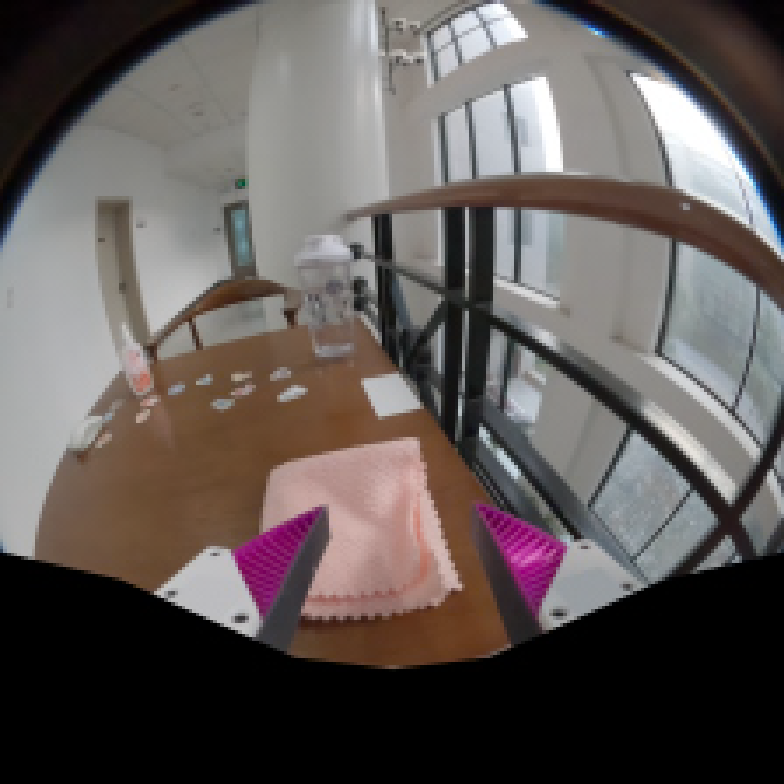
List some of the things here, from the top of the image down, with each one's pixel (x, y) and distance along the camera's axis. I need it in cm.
1. clear plastic water bottle: [323, 267], 41.9 cm
2. wooden chair: [229, 292], 112.4 cm
3. white pink bottle: [134, 362], 42.7 cm
4. white paper sheet: [390, 397], 41.8 cm
5. pink cloth: [386, 554], 19.8 cm

